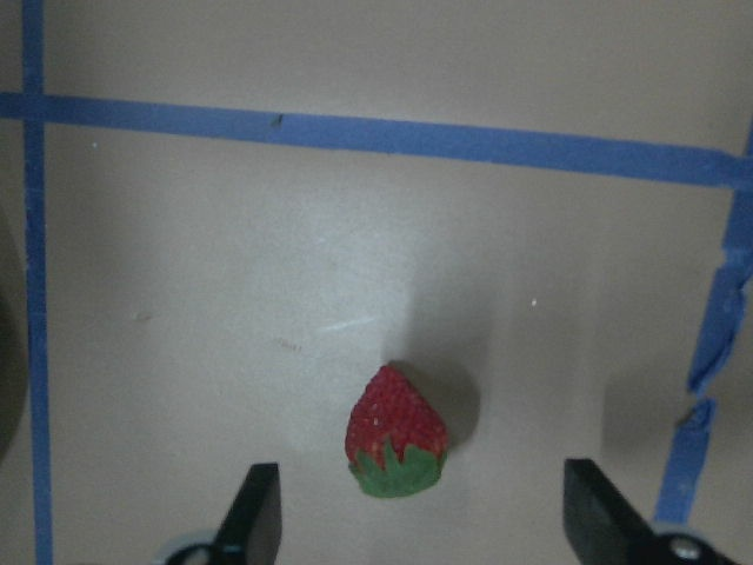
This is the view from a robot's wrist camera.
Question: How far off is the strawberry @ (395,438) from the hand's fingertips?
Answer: around 1.7 cm

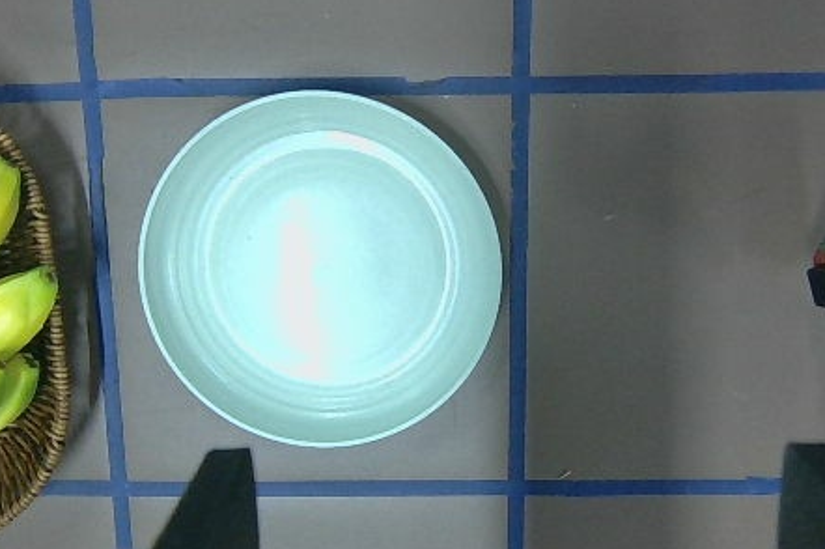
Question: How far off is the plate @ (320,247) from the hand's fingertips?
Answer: around 34.8 cm

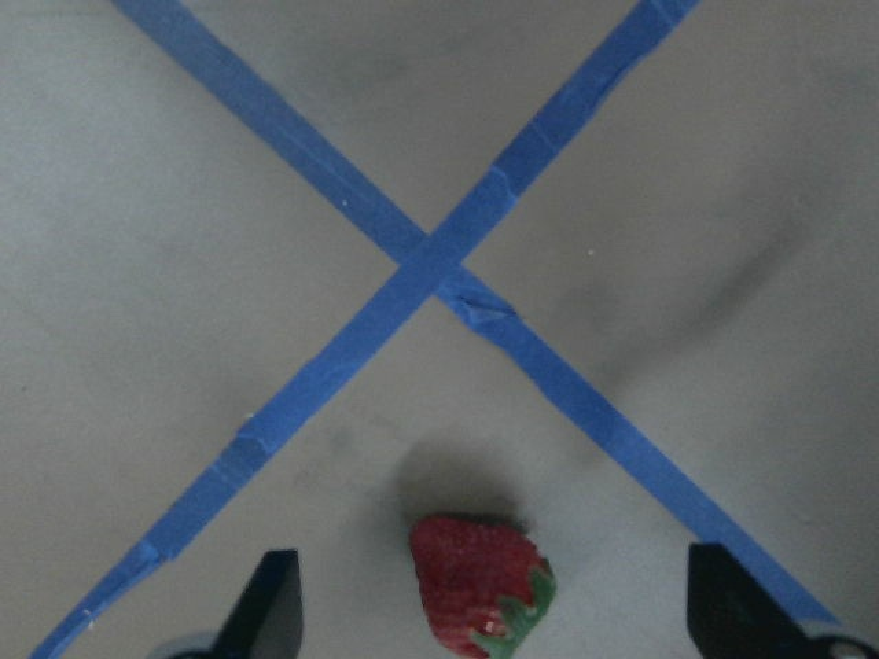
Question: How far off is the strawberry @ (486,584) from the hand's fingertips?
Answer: around 1.7 cm

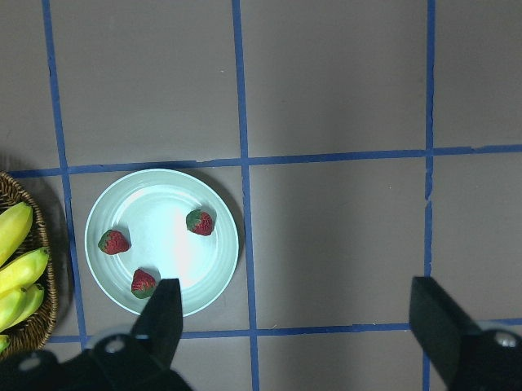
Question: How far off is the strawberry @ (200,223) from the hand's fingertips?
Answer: around 33.3 cm

